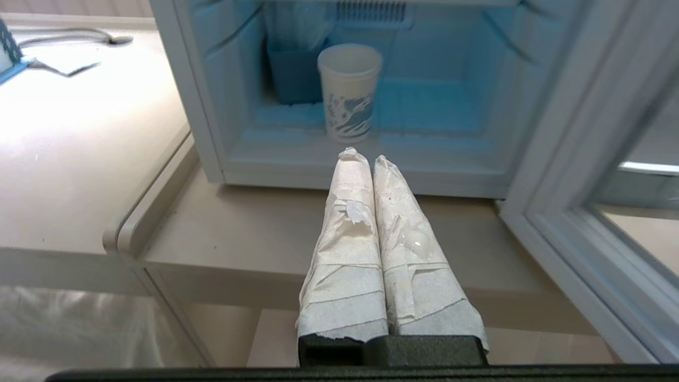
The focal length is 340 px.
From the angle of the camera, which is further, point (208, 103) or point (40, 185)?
point (40, 185)

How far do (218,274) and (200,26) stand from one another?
0.25 m

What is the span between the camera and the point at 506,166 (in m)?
0.39

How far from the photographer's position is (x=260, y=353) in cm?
78.2

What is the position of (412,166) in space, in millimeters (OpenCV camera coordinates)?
(84, -30, 401)

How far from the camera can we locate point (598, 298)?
29.0 centimetres

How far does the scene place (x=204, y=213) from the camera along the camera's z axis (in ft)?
1.36

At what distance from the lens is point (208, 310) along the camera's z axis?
54.8cm

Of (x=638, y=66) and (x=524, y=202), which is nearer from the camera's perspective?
(x=638, y=66)

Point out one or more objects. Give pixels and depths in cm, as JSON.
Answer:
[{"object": "door", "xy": [572, 202], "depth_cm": 31.9}]

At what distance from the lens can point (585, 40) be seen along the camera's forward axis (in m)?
0.26

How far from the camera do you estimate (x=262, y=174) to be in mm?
418

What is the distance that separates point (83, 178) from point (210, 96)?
0.25 metres

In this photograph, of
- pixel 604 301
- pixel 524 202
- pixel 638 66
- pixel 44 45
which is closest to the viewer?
pixel 638 66

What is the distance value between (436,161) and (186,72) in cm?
28.6

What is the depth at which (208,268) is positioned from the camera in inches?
14.23

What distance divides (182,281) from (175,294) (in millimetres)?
46

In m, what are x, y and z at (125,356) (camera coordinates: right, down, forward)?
(-0.455, 0.348, 0.718)
